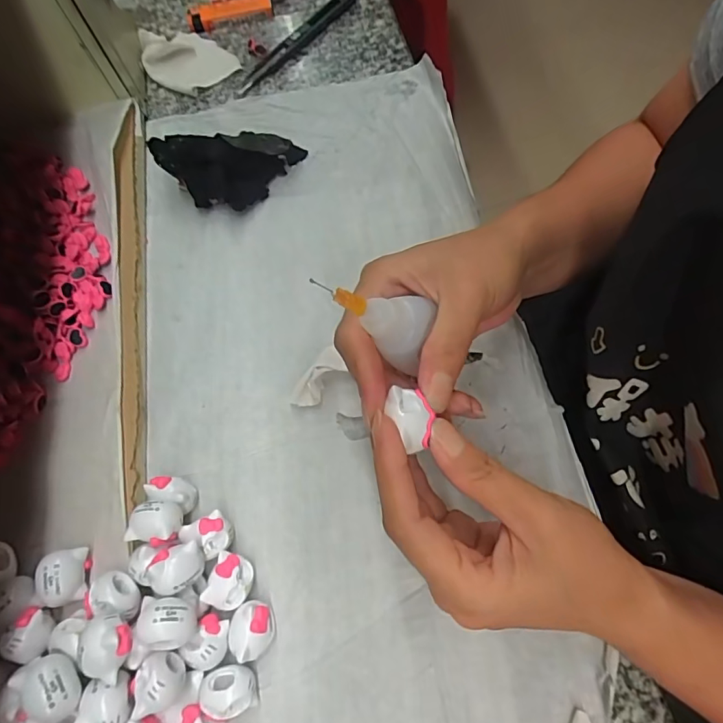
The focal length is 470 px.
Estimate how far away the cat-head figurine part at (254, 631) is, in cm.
23.0
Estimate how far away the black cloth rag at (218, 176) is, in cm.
34.0
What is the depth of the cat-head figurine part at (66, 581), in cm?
23.2
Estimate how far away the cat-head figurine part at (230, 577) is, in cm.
23.9
